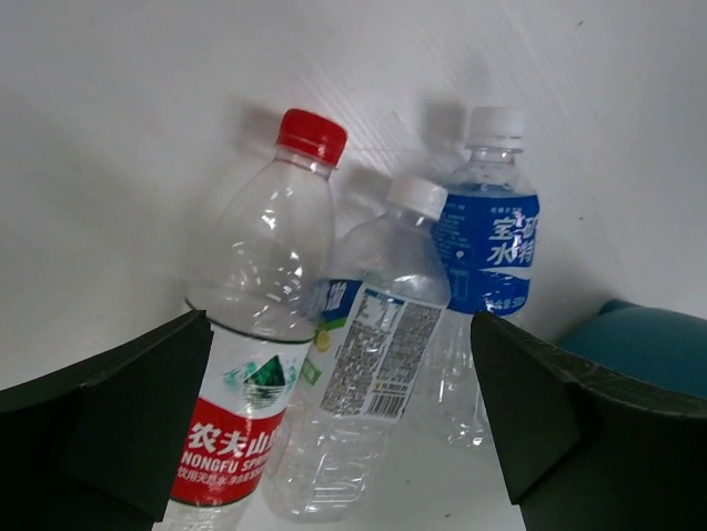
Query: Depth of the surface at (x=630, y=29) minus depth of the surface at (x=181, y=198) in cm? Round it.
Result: 9 cm
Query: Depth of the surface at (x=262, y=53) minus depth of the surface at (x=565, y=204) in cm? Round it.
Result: -11 cm
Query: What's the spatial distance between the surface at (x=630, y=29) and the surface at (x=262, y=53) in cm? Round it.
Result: 27 cm
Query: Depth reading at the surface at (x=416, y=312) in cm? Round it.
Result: 22 cm
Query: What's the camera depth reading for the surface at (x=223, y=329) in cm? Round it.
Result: 19 cm
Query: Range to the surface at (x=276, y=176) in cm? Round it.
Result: 21 cm
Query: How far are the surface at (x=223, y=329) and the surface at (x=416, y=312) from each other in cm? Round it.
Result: 9 cm
